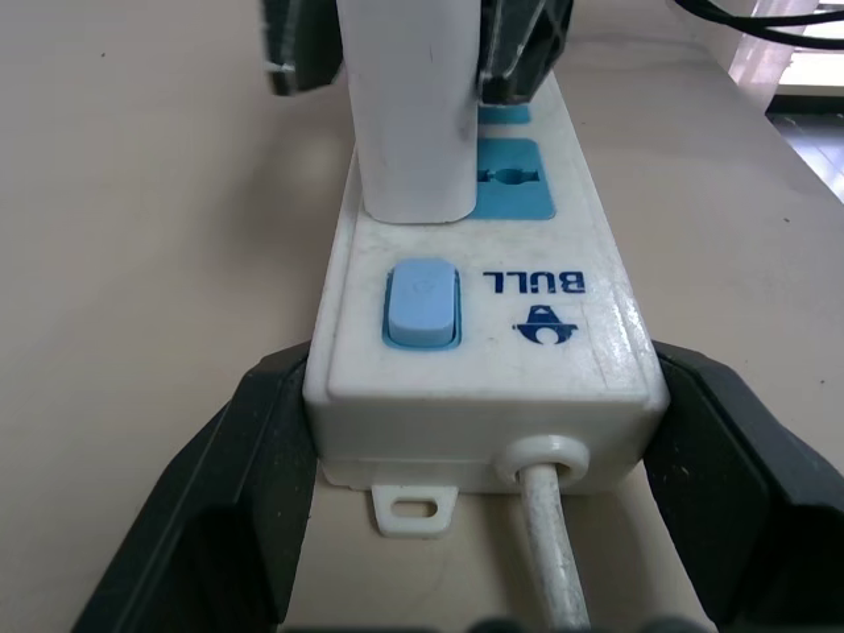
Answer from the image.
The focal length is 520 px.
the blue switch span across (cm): 1.3
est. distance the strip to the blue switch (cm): 1.1
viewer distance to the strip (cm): 8.8
